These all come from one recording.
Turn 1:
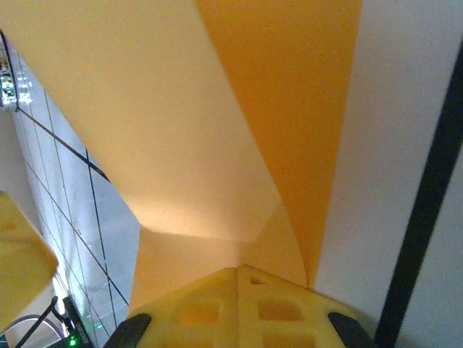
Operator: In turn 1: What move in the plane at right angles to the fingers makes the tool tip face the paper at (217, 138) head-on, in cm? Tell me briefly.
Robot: 1 centimeter left and 5 centimeters up, then it's aligned.
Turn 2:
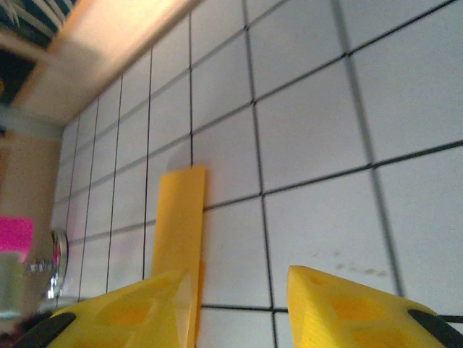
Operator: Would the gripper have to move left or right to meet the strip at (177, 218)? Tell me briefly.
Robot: Easy: left.
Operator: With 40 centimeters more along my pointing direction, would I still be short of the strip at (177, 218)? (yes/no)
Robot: No.
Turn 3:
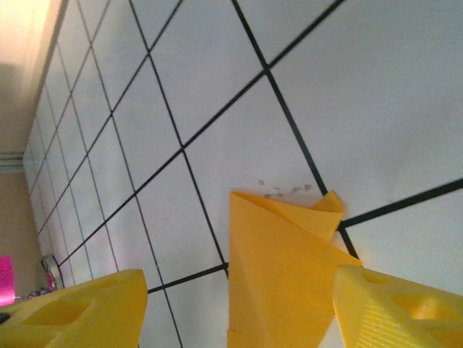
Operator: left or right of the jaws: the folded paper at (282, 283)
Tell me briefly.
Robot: I'd say right.
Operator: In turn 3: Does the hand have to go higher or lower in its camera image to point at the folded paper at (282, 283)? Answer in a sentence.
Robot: Shift down, then it points at the folded paper at (282, 283).
